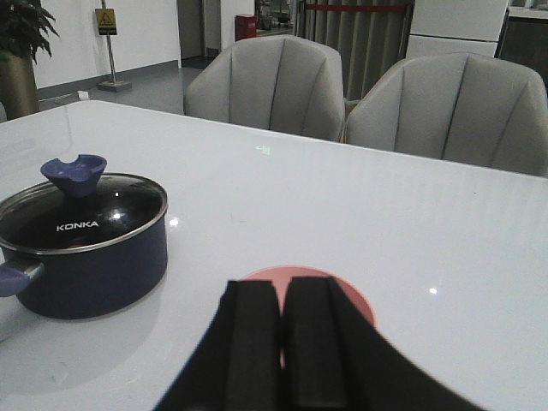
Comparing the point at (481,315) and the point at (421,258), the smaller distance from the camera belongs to the point at (481,315).
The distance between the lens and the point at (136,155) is 82.2cm.
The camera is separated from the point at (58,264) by 37.6cm.
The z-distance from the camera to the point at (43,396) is 34.5cm.
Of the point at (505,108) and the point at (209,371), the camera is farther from the point at (505,108).
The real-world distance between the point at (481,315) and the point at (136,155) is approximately 64.4cm.
